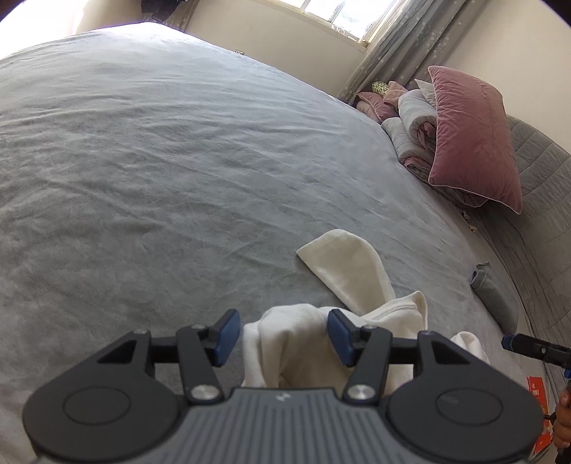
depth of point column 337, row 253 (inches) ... 12.6
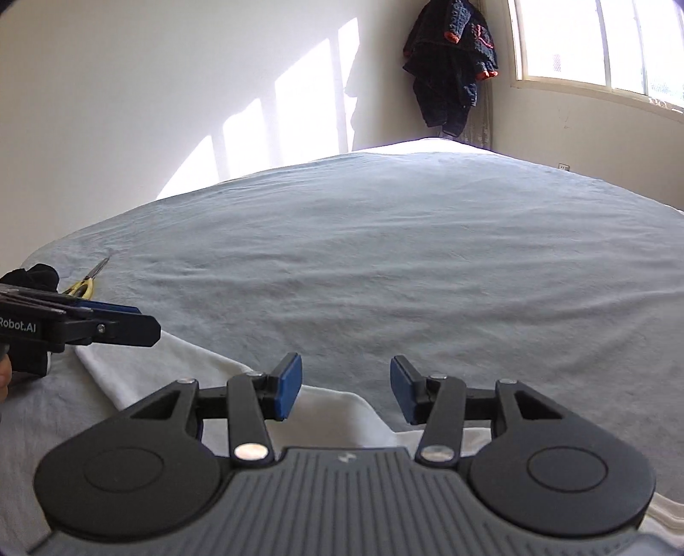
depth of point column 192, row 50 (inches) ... 43.1
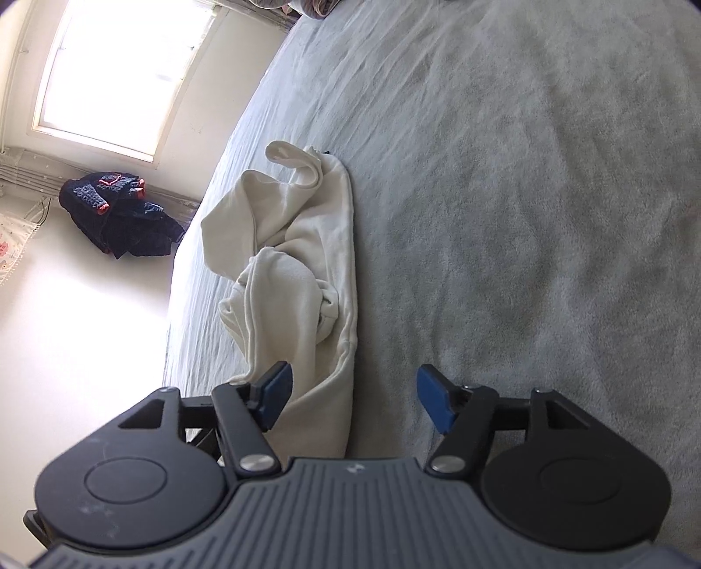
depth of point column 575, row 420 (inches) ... 2.5
